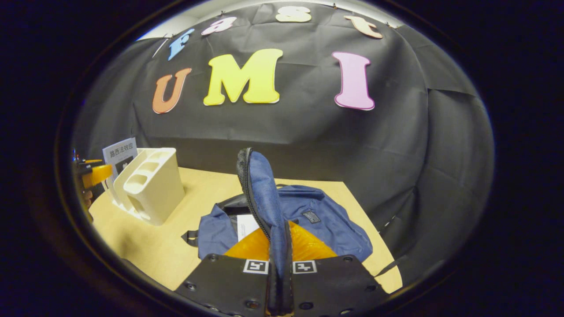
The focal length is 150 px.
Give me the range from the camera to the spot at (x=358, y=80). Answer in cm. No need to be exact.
The depth is 39 centimeters.
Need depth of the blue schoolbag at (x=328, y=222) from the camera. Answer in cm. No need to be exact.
Estimated at 32 centimeters.
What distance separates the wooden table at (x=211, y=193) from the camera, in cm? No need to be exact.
I'd say 48 centimeters.
